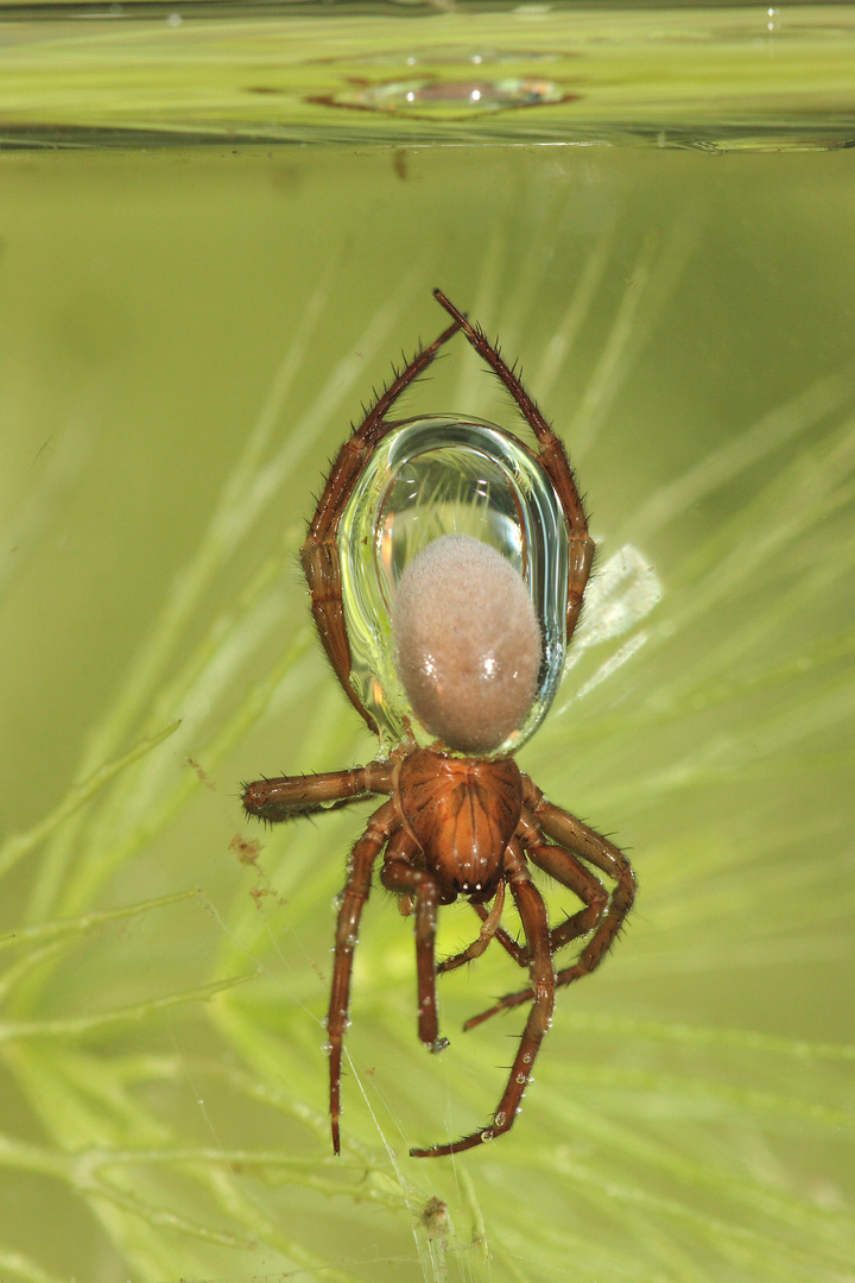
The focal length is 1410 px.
I need the length of the water spider near (x=455, y=701). Use a full sentence.
=> At full length, the water spider near (x=455, y=701) measures close to 2.6 cm.
